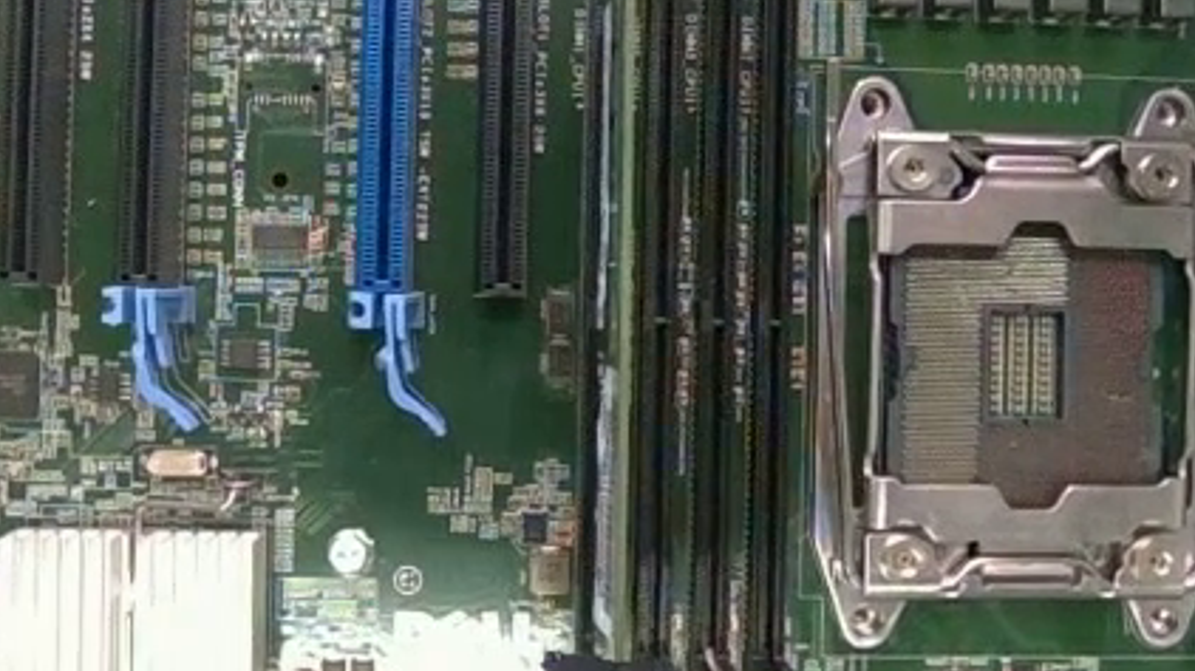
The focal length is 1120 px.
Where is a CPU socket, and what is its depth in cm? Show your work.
Position in the image: (1032, 355)
Endpoints: (1037, 137), (1037, 595)
Apparent size = 595 - 137 = 458 px
Physical size: about 8.3 cm
Distance from the camera = focal length * physical size / apparent size = 1120 * 8.3 / 458 = 20.3 cm
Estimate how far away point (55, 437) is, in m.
0.20
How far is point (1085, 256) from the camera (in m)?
0.20
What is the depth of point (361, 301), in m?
0.19
